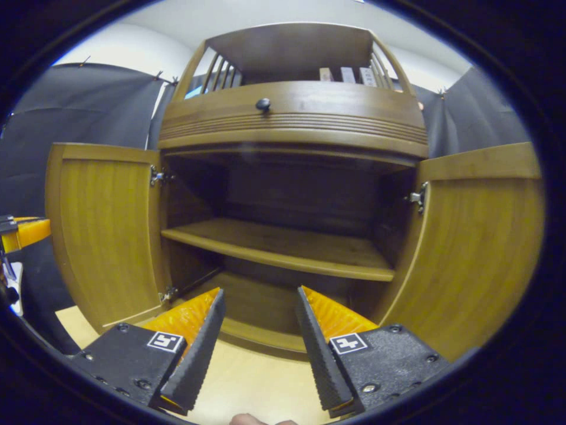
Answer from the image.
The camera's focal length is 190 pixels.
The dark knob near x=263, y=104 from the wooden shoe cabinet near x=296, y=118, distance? 0.061 m
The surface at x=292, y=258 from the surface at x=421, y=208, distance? 0.247 m
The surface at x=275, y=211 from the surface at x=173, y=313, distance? 0.535 m
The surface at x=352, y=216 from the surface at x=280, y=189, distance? 0.254 m
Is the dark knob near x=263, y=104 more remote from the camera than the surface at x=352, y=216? no
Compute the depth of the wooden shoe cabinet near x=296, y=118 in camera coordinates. 0.274 m
